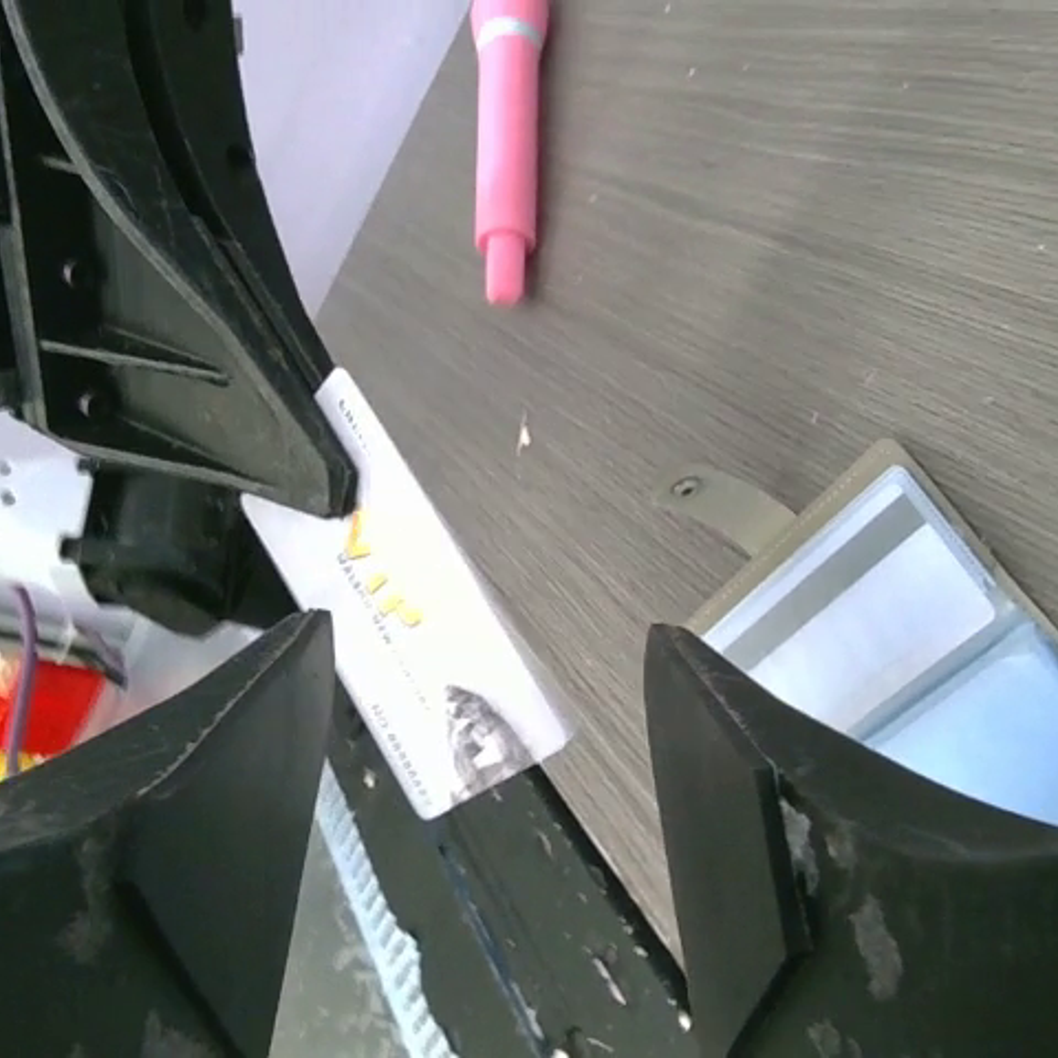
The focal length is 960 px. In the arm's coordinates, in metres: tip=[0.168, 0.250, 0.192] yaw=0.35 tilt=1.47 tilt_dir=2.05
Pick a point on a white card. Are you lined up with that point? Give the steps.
White card: at (450, 699)
Where the gripper would land if lowered vertically: (1010, 815)
Error right in the image ≈ -0.039 m
Error up in the image ≈ 0.007 m
Image right, in the arm's axes = (cos(yaw), sin(yaw)) = (cos(0.35), sin(0.35)) = (0.939, 0.343)
Image up, in the arm's axes = (-sin(yaw), cos(yaw)) = (-0.343, 0.939)
Move = error right * image right + error up * image up = -0.039 * (0.939, 0.343) + 0.007 * (-0.343, 0.939) = (-0.039, -0.007) m
New position = tip + move = (0.168, 0.250) + (-0.039, -0.007) = (0.129, 0.243) m
Distance to move = sqrt((-0.039)^2 + (-0.007)^2) = 0.040 m
Lined up (within 0.02 m)? 0.040 >= 0.02, so no
